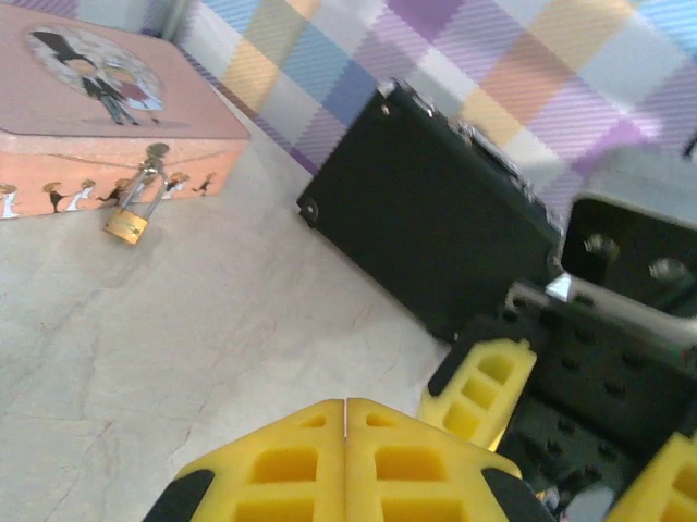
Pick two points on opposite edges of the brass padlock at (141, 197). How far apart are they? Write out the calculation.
Actual span ≈ 9.2 cm
Opposite edges: (120, 237), (168, 148)
Span in pixels = √((168 − 120)² + (237 − 148)²) = 101 px
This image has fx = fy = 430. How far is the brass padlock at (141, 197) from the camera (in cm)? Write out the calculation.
Depth = focal length × actual span / span in pixels = 430 × 9.2 / 101 = 39.2 cm
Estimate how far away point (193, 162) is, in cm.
43.5
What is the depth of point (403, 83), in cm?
48.5
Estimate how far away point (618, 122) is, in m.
0.569
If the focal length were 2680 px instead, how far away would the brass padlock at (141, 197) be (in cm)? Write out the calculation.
Depth = focal length × actual span / span in pixels = 2680 × 9.2 / 101 = 244.1 cm
